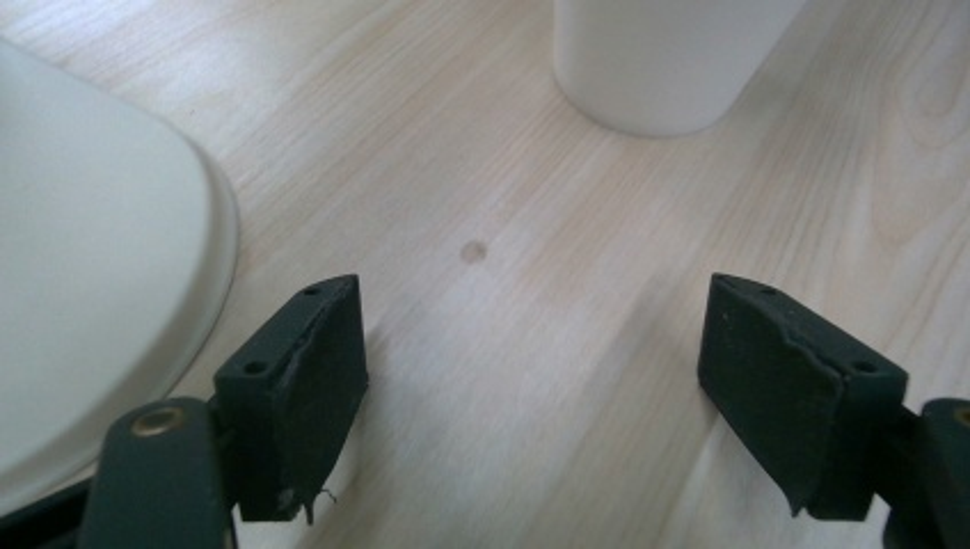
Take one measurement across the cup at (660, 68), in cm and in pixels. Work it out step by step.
True span ≈ 5.3 cm
Edge pixels: (554, 68), (756, 68)
Span in the image = 756 − 554 = 202 px
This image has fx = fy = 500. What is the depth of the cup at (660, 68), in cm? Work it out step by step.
Depth = focal length × true span ÷ span in the image = 500 × 5.3 ÷ 202 = 13.1 cm
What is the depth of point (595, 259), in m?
0.12
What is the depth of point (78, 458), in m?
0.10
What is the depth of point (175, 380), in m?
0.11
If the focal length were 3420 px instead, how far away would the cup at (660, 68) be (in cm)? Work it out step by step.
Depth = focal length × true span ÷ span in the image = 3420 × 5.3 ÷ 202 = 89.7 cm
